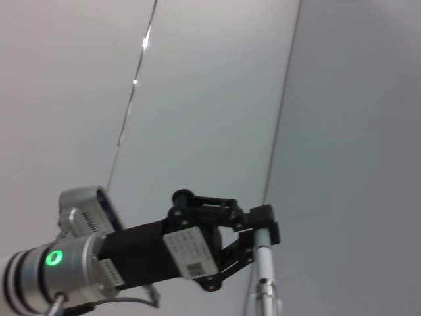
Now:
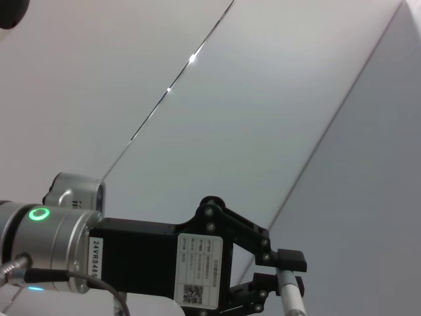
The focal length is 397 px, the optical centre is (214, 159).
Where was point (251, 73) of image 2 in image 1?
[204, 38]
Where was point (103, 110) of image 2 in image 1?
[85, 126]
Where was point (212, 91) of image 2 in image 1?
[175, 69]
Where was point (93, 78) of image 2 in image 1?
[64, 101]
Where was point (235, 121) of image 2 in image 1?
[205, 89]
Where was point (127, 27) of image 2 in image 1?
[75, 41]
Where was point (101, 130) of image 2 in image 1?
[90, 143]
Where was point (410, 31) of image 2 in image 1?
out of view
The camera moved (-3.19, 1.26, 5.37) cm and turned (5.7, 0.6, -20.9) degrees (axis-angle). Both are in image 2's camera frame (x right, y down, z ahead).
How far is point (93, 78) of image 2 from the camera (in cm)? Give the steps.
Same point in image 1: (64, 101)
Lens distortion: small
Without the rotation = (64, 101) rotated by (-5.7, -0.6, 20.9) degrees = (85, 90)
Shift in y = 90 - 78 = 12 px
Pixels from centre = 90 - 159 = -69 px
Depth = (focal length × move down - pixels from centre × move ahead) / shift = (397 × 1.26 - (-69) × 5.37) / 12 = (500.22 - (-370.53)) / 12 = 870.75 / 12 = 72.6 cm
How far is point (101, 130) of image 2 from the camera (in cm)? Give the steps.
Same point in image 1: (90, 143)
Lens distortion: small
Without the rotation = (90, 143) rotated by (-5.7, -0.6, 20.9) degrees = (93, 138)
Shift in x = 93 - 101 = -8 px, too small to triangulate
Depth ≈ 73.9 cm
